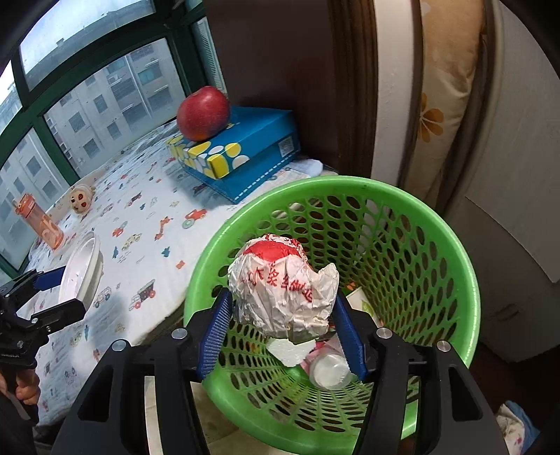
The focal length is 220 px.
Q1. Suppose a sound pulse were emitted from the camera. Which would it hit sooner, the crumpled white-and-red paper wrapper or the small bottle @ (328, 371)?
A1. the crumpled white-and-red paper wrapper

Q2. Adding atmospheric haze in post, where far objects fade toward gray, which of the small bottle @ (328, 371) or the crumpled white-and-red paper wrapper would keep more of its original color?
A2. the crumpled white-and-red paper wrapper

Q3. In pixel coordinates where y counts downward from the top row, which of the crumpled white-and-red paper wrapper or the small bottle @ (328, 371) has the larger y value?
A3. the small bottle

